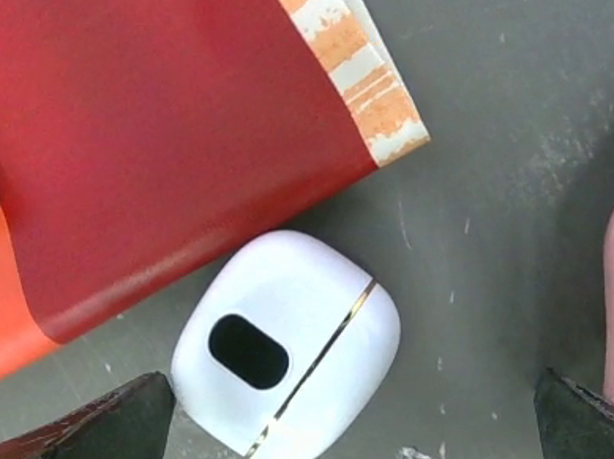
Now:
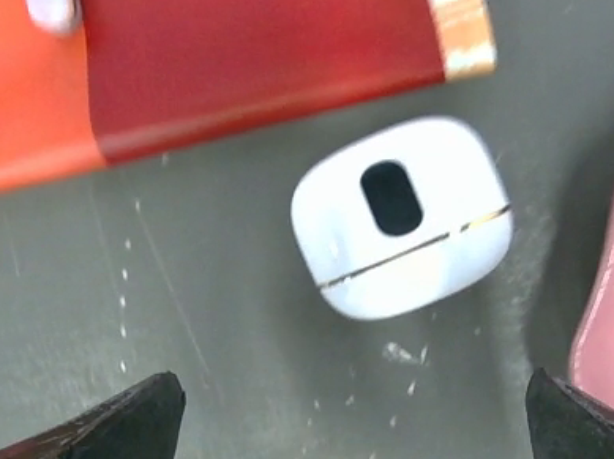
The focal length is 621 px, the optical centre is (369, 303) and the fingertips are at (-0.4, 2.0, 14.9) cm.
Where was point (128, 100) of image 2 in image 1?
[61, 274]
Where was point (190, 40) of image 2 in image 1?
[103, 195]
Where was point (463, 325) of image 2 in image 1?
[478, 413]
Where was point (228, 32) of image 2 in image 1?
[138, 177]
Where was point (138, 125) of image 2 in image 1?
[77, 299]
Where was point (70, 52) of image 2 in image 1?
out of view
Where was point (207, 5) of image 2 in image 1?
[110, 154]
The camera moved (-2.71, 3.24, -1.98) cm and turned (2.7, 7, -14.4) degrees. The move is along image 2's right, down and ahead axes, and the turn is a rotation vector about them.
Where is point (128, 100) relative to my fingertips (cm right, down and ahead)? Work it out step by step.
Match in image 1: (61, 274)
Lens distortion: small
Without the rotation = (61, 274) rotated by (-2.7, -7, 14.4) degrees = (-23, 211)
Disparity in x = -23 − 128 = -151 px
Pixels from centre = -23 − 369 = -392 px
Depth = (focal length × move right − pixels from centre × move ahead) / disparity = (621 × (-2.71) − (-392) × (-1.98)) / (-151) = (-1682.91 − 776.16) / (-151) = -2459.07 / (-151) = 16.3 cm
Right of the camera = (x − centre x) × depth / focal length = (128 − 369) × 16.3 / 621 = -6.3 cm
Down from the camera = (y − centre y) × depth / focal length = (100 − 303) × 16.3 / 621 = -5.3 cm
From the fingertips = (right, down, depth) − fingertips = (-6.3, -5.3, 16.3) − (-0.4, 2.0, 14.9) = (-5.9, -7.3, 1.4) cm
Is that point where the fingertips would close? no
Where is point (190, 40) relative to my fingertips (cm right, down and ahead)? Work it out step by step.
Match in image 1: (103, 195)
Lens distortion: small
Without the rotation = (103, 195) rotated by (-2.7, -7, 14.4) degrees = (46, 144)
Disparity in x = 46 − 190 = -144 px
Pixels from centre = 46 − 369 = -323 px
Depth = (focal length × move right − pixels from centre × move ahead) / disparity = (621 × (-2.71) − (-323) × (-1.98)) / (-144) = (-1682.91 − 639.54) / (-144) = -2322.45 / (-144) = 16.1 cm
Right of the camera = (x − centre x) × depth / focal length = (190 − 369) × 16.1 / 621 = -4.6 cm
Down from the camera = (y − centre y) × depth / focal length = (40 − 303) × 16.1 / 621 = -6.8 cm
From the fingertips = (right, down, depth) − fingertips = (-4.6, -6.8, 16.1) − (-0.4, 2.0, 14.9) = (-4.2, -8.8, 1.2) cm
Is that point where the fingertips would close? no
